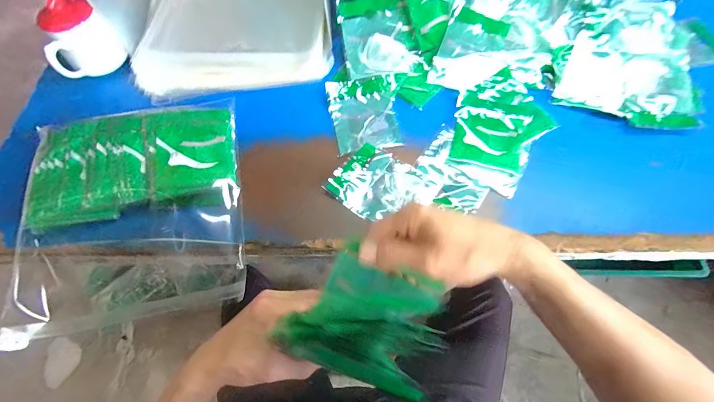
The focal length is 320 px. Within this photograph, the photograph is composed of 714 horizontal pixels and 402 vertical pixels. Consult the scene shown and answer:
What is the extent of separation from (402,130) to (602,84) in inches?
13.10

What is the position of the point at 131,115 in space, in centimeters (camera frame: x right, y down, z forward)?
(-33.5, -12.6, 47.1)

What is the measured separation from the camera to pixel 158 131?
0.464m

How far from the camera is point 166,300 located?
1.139 m

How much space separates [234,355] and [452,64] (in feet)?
1.755

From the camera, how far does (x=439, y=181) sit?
468 millimetres

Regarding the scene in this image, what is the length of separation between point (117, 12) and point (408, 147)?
536mm

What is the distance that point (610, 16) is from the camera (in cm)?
53.2

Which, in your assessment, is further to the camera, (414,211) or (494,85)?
(494,85)

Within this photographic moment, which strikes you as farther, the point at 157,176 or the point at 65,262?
the point at 65,262

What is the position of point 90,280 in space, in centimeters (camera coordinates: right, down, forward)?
(-91.6, 27.5, 109.2)

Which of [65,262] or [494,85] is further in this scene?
[65,262]

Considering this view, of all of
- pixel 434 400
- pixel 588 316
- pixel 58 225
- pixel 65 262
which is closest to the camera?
pixel 588 316

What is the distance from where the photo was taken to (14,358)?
1.032 metres

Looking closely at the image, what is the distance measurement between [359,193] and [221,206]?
0.198 metres

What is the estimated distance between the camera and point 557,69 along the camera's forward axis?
53.5 centimetres

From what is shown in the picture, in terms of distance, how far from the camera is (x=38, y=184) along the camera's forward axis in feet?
1.450

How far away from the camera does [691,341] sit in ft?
3.715

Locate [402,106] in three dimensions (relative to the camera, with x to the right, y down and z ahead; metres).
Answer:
(0.075, -0.159, 0.531)

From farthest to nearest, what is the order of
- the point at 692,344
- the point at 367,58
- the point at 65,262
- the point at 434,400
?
1. the point at 692,344
2. the point at 65,262
3. the point at 367,58
4. the point at 434,400

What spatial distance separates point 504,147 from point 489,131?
1.39 inches

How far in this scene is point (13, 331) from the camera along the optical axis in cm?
38.4

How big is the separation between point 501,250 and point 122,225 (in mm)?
510
